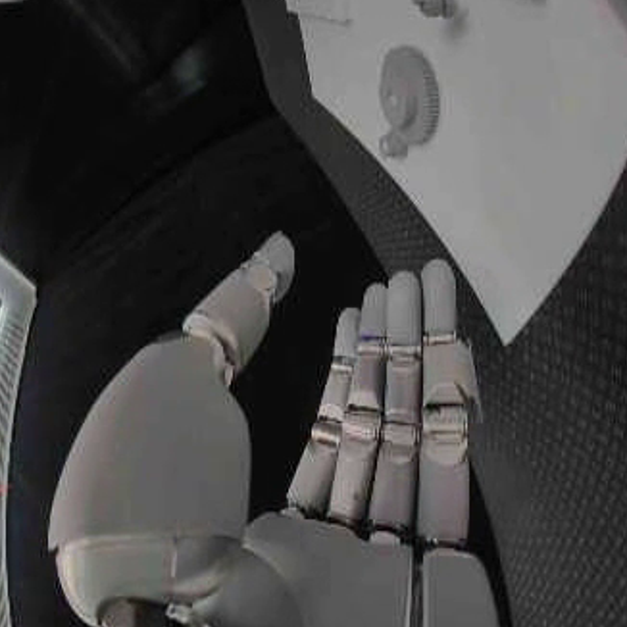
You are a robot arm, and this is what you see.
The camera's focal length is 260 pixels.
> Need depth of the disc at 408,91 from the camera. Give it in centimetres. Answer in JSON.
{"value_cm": 16.0}
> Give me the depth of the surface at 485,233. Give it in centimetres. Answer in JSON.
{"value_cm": 16.3}
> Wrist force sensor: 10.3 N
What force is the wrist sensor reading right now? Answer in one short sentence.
The wrist force sensor reads 10.3 N.
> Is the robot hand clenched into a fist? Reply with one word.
No
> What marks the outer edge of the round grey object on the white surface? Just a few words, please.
Small ridges, like gear teeth
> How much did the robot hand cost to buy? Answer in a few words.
Can't tell from a photo
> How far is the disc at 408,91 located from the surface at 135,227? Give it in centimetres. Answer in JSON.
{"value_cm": 159.1}
